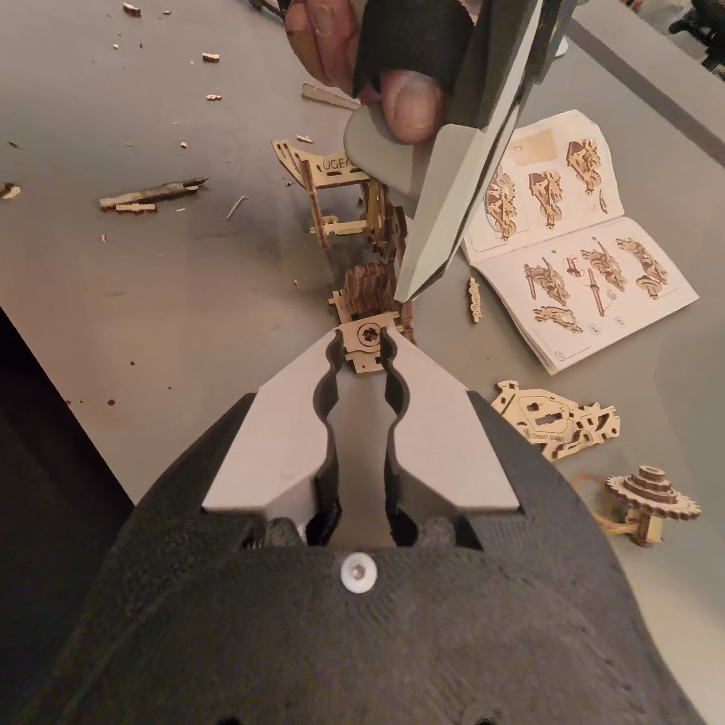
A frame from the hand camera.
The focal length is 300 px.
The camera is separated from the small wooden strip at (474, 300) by 0.19 m.
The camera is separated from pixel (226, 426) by 0.08 m.
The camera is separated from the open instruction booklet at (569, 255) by 0.22 m.
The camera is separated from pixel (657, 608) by 0.15 m.
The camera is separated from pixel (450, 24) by 0.10 m.
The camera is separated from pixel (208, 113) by 0.20 m.
